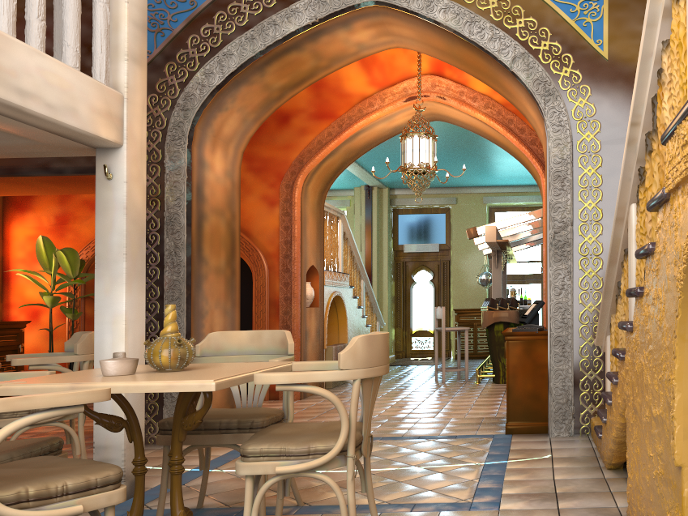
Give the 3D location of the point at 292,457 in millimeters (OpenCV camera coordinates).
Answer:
(-217, 948, 3421)

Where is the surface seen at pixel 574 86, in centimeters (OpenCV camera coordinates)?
(224, -175, 671)

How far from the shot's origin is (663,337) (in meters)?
2.68

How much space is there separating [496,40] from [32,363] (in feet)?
15.7

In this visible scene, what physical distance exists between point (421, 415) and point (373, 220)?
32.7 feet

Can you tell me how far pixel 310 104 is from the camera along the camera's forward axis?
10.8m

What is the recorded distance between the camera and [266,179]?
10.9m

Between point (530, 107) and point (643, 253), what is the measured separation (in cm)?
453

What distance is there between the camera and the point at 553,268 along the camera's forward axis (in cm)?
652

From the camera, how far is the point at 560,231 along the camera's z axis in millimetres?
6567

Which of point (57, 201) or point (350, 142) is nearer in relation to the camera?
point (350, 142)

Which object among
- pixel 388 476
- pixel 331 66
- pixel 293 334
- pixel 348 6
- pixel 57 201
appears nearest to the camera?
pixel 388 476

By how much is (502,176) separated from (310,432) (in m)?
13.6

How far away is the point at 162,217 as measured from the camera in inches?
304

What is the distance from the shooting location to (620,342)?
4.67 m

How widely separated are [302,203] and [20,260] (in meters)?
4.18

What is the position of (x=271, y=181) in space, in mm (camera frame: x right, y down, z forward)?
(-1012, -1110, 10905)

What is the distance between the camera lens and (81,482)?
3.00 metres

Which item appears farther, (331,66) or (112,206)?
(331,66)

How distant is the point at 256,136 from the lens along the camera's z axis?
11008mm

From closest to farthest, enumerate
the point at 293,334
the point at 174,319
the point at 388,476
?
1. the point at 174,319
2. the point at 388,476
3. the point at 293,334

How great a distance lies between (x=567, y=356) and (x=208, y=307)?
384 centimetres
